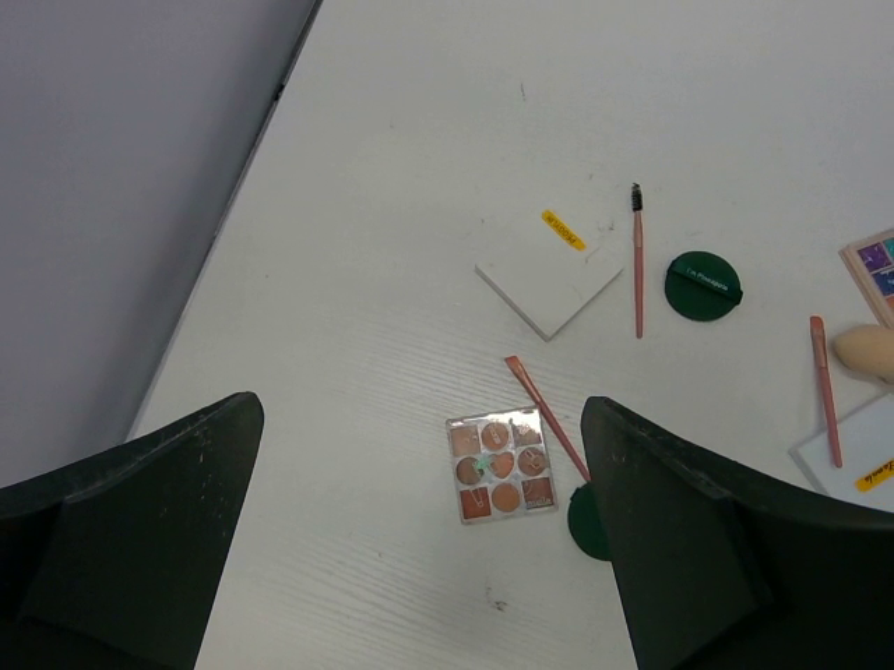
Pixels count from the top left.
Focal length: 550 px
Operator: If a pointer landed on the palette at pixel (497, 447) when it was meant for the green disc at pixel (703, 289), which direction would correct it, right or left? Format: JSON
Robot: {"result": "right"}
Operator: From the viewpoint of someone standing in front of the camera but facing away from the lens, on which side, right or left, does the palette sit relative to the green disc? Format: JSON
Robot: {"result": "left"}
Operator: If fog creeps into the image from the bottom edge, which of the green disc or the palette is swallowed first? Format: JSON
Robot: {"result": "the palette"}
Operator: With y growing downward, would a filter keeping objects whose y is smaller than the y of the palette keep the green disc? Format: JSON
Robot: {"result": "yes"}
